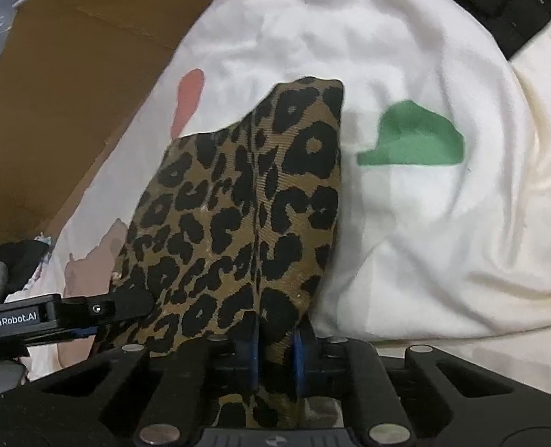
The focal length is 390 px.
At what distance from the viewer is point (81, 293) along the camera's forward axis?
41.1cm

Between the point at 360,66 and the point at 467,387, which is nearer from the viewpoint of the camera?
the point at 467,387

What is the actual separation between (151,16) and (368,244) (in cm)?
36.9

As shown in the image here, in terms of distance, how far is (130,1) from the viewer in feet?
1.17

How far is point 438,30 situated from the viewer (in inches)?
5.78

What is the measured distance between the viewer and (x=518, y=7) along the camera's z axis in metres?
0.13

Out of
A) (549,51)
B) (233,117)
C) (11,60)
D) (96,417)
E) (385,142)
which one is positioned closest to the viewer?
(96,417)

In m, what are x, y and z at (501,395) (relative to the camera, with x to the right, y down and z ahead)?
(0.044, 0.033, 0.061)

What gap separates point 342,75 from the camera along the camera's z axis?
20.6 centimetres

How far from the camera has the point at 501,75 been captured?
12.6 cm

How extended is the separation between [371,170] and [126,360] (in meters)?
0.14

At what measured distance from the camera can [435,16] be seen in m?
0.15

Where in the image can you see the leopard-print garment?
[240, 209]

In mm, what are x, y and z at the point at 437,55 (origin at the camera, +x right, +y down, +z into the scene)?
(71, -74, 151)

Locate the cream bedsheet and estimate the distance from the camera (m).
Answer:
[519, 188], 0.119 m

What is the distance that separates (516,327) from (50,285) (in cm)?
60.3

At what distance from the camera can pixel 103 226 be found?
0.41 metres

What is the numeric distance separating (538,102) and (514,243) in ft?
0.19
